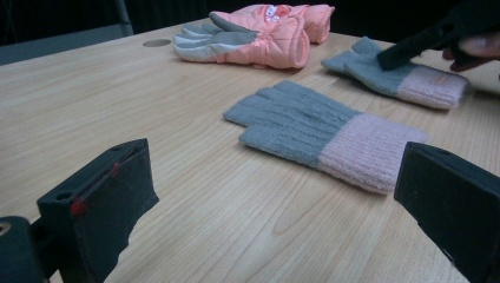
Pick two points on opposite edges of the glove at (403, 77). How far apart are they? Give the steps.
Actual size: about 15.0 cm
Edge pixels: (342, 53), (459, 100)
Size in the image = sqrt((459 - 342)^2 + (100 - 53)^2) = 126 px
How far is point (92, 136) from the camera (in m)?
0.227
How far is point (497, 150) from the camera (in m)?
0.204
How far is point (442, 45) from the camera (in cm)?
25.3
